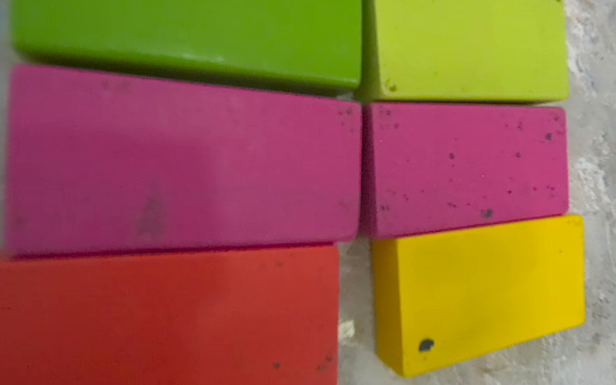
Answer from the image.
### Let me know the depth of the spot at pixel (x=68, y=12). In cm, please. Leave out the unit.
8.8

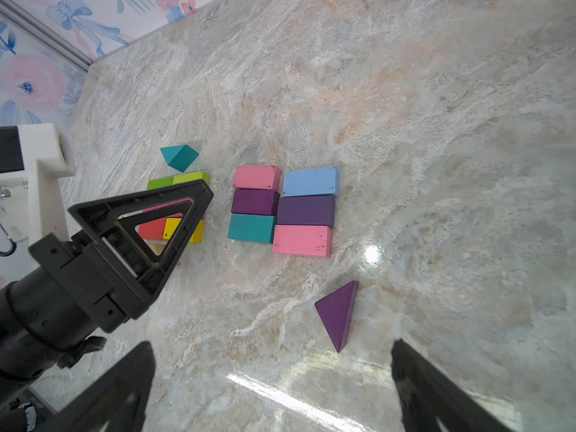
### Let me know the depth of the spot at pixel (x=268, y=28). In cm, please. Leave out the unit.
37.2

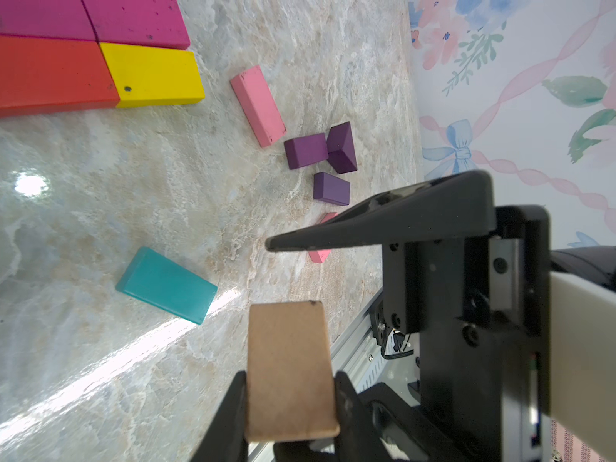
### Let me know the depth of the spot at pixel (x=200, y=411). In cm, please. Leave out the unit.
20.1

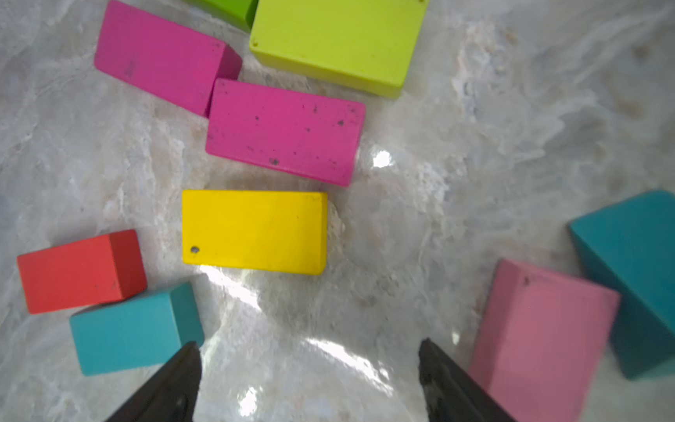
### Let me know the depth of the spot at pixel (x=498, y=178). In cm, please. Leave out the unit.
10.7

